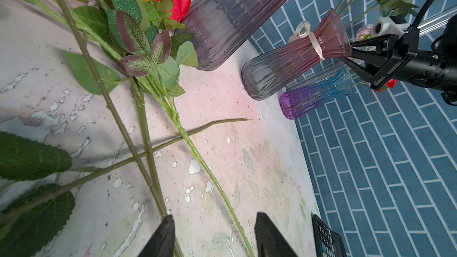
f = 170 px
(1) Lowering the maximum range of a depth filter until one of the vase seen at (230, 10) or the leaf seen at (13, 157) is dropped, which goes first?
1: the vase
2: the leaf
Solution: 1
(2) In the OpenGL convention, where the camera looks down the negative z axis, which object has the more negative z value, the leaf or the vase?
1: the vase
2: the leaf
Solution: 1
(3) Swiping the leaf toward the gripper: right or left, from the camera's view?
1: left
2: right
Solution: 2
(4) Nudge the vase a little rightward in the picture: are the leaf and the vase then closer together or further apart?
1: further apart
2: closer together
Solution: 1
